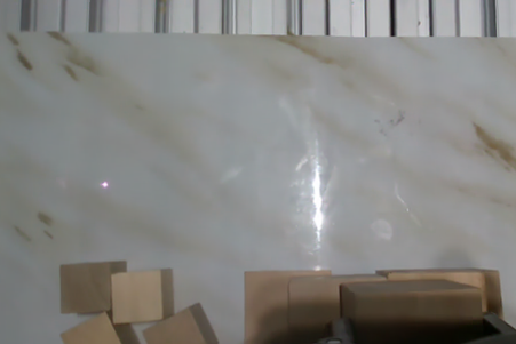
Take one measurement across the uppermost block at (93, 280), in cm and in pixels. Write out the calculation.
Real size ≈ 2.8 cm
Opposite edges: (93, 263), (94, 311)
Size in pixels = √((94 - 93)² + (311 - 263)²) = 48 px
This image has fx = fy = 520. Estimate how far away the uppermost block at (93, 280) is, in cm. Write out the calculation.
Depth = focal length · real size / size in pixels = 520 · 2.8 / 48 = 30.3 cm
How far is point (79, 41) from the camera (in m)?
0.350
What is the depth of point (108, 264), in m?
0.309
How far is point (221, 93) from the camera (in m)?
0.352
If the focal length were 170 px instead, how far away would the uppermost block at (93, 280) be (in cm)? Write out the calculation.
Depth = focal length · real size / size in pixels = 170 · 2.8 / 48 = 9.9 cm
